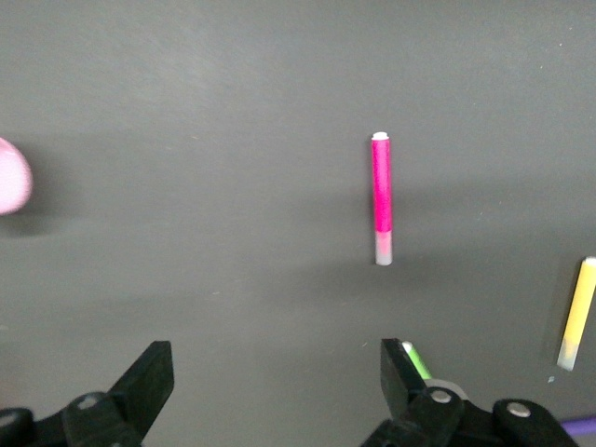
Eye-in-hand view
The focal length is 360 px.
sideways move needed to align with the pink marker at (382, 198)? Report lengths in cm. Positive means right. -> 8.9
Going 34 cm along the direction the fingers point: short of the pink marker at (382, 198) still? (yes/no) -> No
